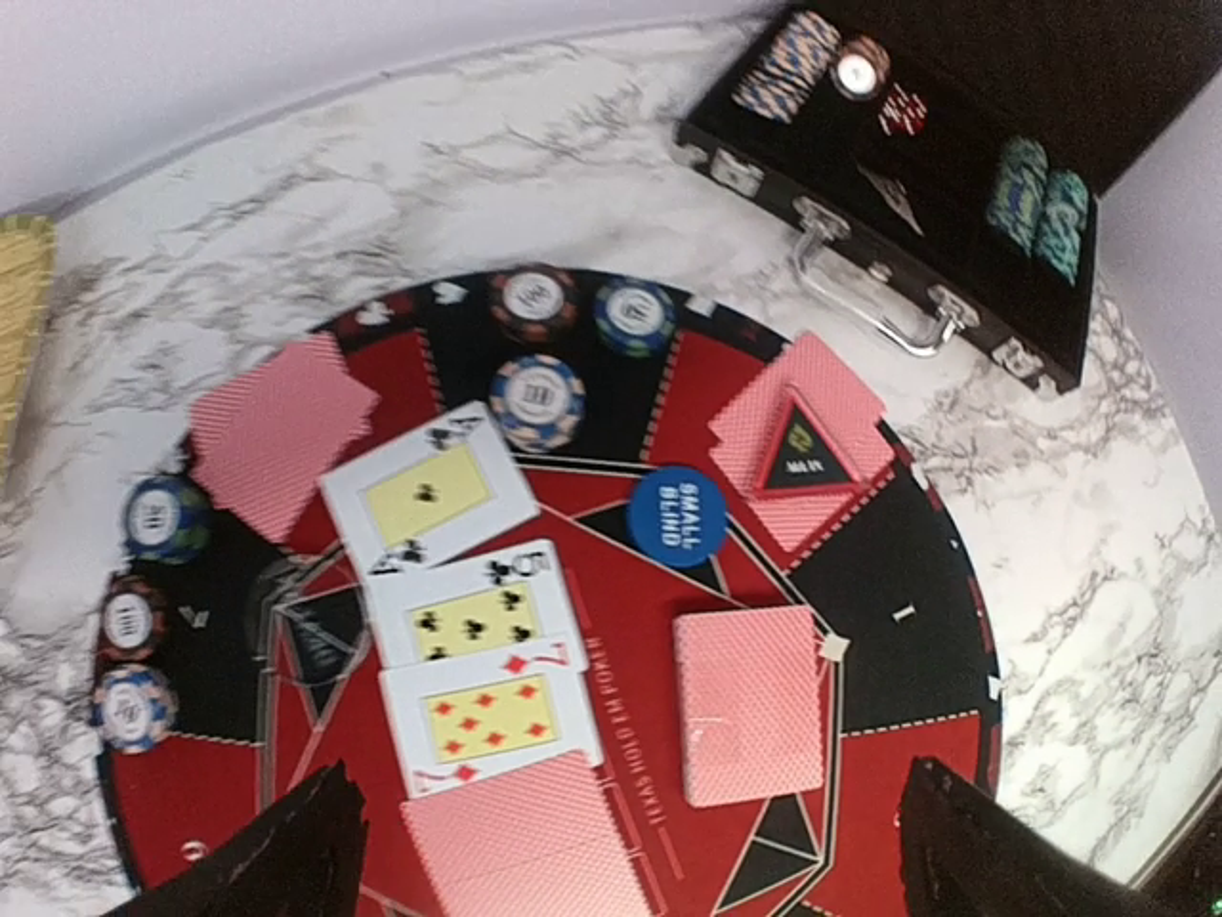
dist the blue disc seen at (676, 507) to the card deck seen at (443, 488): 11 cm.
